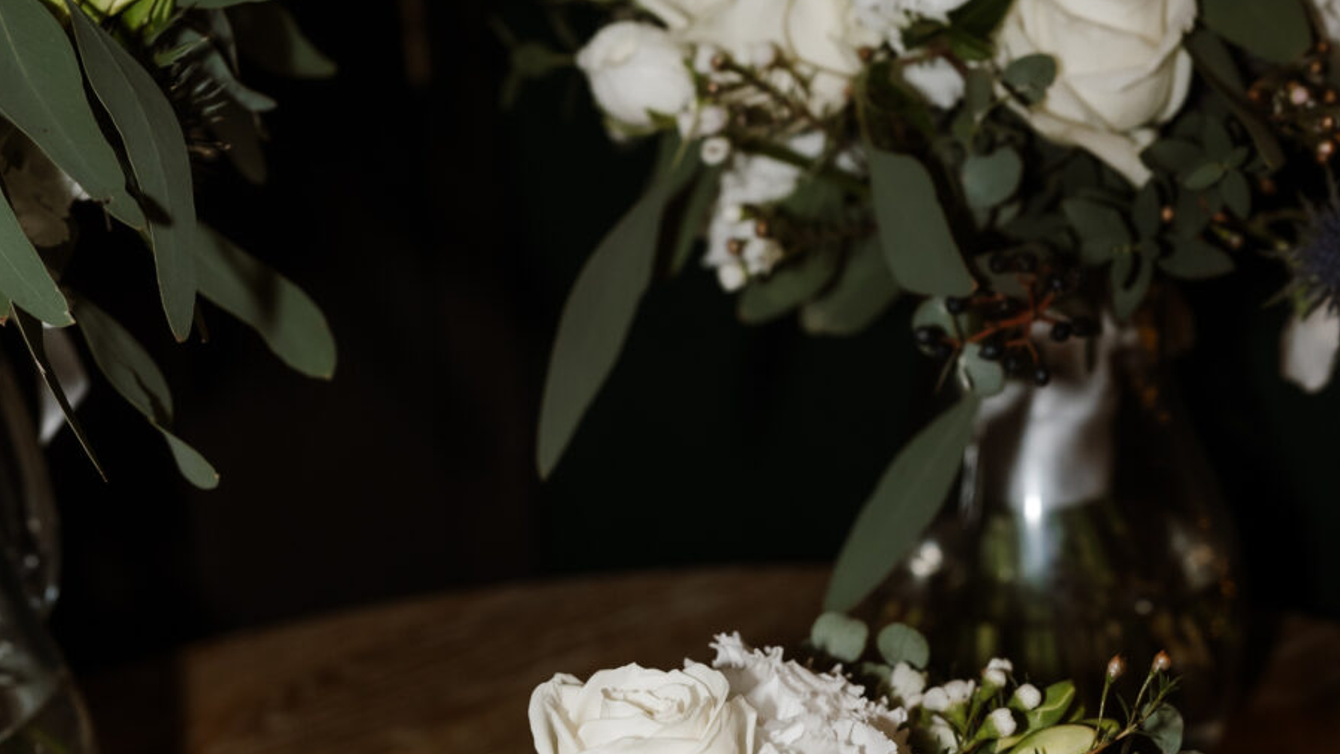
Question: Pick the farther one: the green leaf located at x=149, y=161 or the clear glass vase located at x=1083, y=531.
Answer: clear glass vase

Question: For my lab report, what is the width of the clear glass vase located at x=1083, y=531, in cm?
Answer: 12.5

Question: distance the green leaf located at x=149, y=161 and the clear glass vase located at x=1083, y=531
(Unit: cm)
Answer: 40.6

